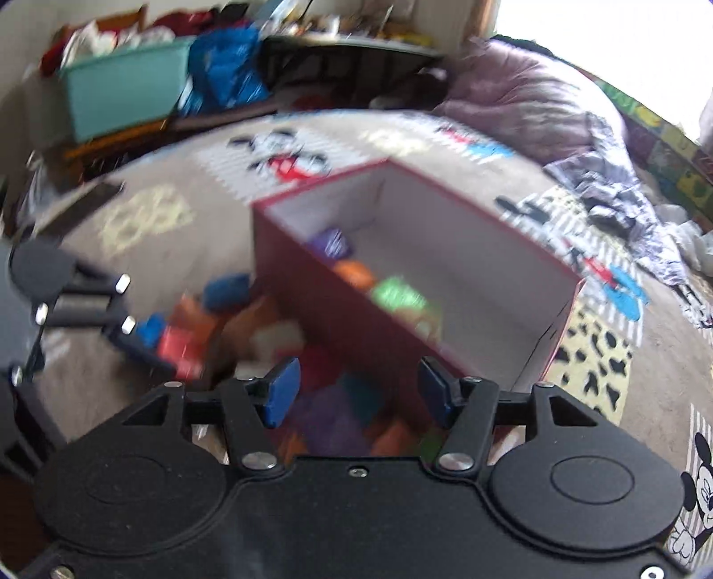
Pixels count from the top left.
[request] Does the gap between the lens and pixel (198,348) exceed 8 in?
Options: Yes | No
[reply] Yes
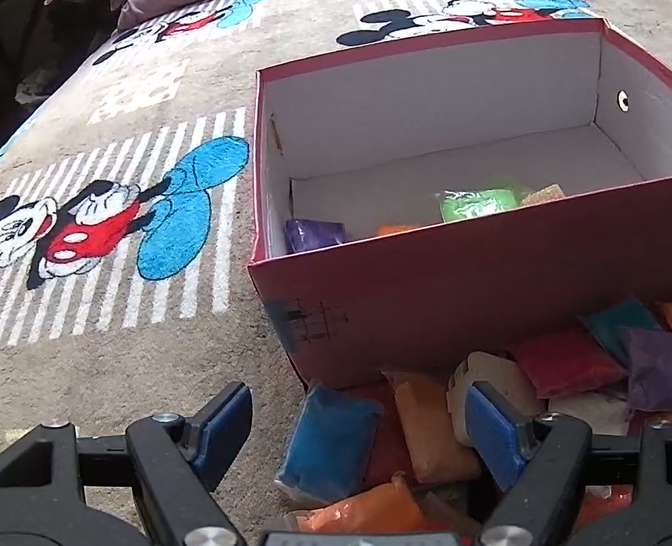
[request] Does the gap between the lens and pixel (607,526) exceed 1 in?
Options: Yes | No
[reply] Yes
